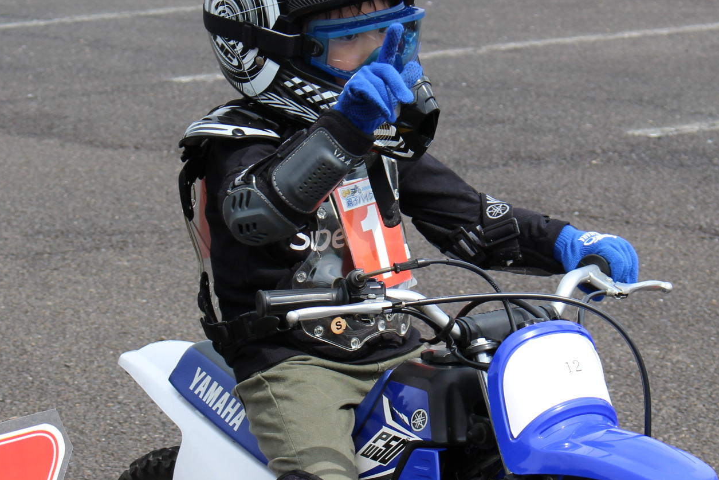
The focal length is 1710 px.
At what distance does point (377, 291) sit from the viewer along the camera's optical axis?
9.45ft

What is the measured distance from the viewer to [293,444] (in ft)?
9.69

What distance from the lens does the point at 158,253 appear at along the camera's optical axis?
6641 mm

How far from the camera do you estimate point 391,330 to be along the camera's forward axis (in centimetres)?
314

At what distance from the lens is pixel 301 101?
3114mm

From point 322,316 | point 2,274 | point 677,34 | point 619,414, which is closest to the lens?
point 322,316

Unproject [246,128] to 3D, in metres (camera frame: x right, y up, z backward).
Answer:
(-0.20, 0.20, -3.06)

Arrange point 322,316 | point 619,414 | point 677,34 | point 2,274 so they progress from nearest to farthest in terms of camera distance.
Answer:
point 322,316 < point 619,414 < point 2,274 < point 677,34

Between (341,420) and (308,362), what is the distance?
0.12m

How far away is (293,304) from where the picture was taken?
9.41ft

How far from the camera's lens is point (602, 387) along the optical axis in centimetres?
282

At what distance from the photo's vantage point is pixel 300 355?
305cm

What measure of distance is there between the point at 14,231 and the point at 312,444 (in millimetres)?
4234

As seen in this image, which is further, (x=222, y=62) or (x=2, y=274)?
(x=2, y=274)

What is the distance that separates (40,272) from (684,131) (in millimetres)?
3375

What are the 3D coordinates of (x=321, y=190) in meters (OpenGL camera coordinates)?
(-0.06, 0.08, -2.83)

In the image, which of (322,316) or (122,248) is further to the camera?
(122,248)

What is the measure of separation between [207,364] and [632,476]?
3.40 ft

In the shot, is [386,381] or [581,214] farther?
[581,214]

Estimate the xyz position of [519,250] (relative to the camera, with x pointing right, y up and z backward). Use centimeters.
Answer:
(32, -2, -341)

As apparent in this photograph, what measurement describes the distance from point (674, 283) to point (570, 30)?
4.74m

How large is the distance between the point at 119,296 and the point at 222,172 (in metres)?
3.16

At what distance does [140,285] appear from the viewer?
20.6ft
